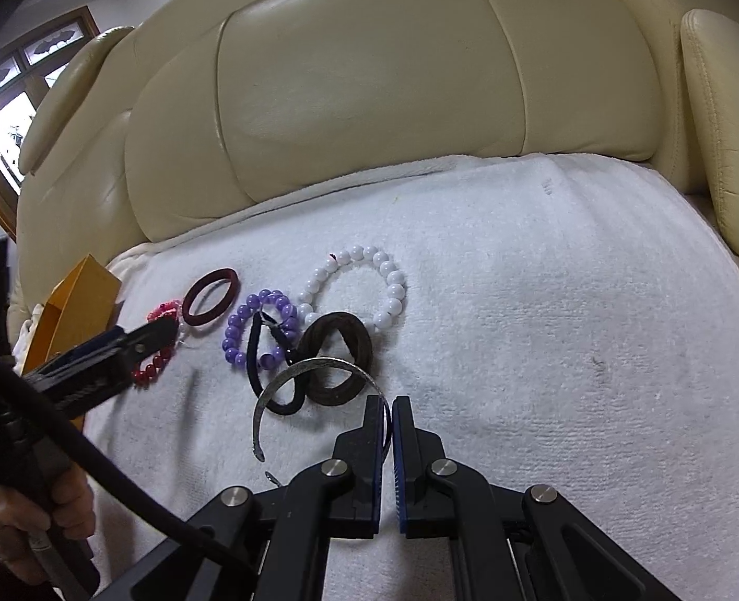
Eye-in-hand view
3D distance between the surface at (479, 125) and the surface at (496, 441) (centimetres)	24
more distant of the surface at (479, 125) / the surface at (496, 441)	surface at (479, 125)
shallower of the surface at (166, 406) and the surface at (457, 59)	surface at (166, 406)
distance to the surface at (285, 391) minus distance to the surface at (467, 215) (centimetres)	-4
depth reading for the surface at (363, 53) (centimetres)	22
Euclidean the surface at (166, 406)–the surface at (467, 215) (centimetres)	24
